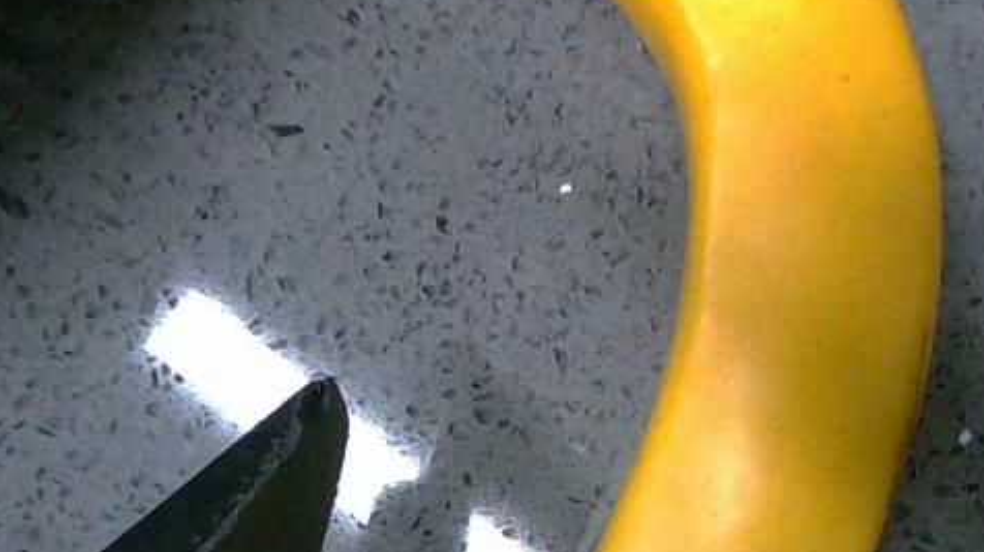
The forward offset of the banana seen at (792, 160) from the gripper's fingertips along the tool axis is 1.0 inches.
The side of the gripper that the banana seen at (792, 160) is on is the right.
